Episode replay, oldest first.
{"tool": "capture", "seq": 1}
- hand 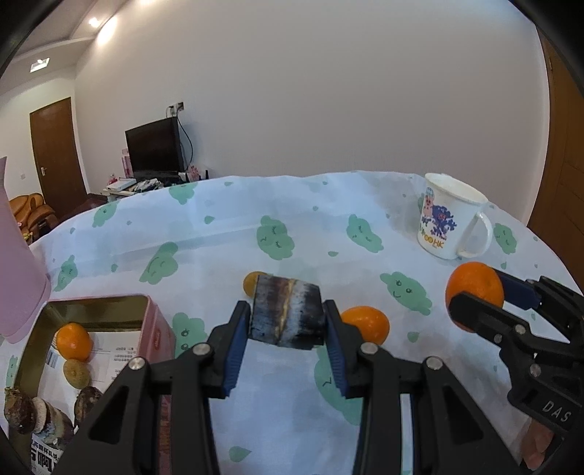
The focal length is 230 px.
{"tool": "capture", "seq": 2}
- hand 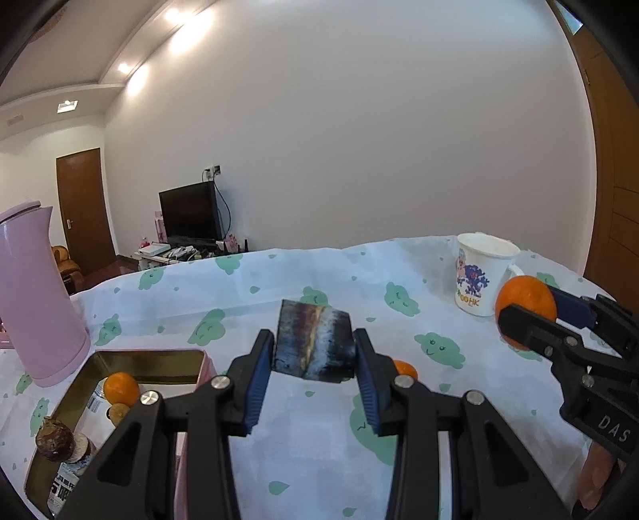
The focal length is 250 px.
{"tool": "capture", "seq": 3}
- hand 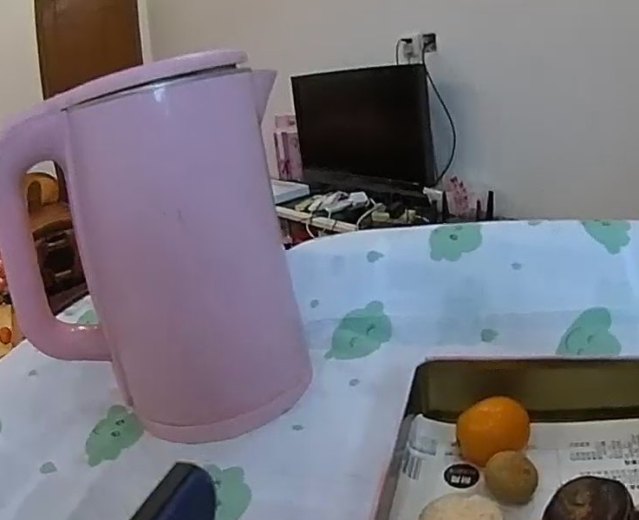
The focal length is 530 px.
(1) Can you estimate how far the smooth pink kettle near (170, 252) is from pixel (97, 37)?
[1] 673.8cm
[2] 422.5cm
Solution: [2] 422.5cm
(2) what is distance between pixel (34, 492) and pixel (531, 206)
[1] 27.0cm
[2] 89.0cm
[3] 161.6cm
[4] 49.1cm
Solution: [3] 161.6cm
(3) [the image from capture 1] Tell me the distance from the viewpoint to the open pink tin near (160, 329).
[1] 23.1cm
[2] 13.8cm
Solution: [2] 13.8cm
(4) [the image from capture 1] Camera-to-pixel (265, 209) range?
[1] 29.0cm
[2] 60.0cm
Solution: [1] 29.0cm
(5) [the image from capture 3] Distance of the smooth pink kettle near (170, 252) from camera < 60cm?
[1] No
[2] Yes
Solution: [2] Yes
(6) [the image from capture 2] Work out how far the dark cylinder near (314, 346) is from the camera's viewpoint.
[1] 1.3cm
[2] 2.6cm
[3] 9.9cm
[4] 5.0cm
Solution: [3] 9.9cm
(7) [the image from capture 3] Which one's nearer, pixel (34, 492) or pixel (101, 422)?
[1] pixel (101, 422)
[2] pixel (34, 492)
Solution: [2] pixel (34, 492)
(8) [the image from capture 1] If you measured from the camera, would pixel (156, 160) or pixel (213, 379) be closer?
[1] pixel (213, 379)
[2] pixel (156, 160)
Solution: [1] pixel (213, 379)
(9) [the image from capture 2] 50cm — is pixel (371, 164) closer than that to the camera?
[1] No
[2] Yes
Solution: [1] No
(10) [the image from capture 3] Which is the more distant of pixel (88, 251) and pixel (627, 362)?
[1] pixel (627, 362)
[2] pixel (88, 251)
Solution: [2] pixel (88, 251)
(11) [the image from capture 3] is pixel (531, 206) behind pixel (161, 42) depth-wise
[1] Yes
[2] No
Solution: [2] No
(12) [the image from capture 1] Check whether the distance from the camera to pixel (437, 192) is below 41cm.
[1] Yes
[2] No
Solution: [1] Yes
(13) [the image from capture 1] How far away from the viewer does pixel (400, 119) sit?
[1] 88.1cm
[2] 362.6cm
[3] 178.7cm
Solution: [1] 88.1cm
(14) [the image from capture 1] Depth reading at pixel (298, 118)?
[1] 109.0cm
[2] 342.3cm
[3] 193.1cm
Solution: [1] 109.0cm
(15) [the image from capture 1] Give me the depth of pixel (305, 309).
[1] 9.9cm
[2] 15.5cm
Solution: [1] 9.9cm
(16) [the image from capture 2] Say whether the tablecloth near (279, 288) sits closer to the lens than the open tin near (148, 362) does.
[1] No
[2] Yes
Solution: [1] No
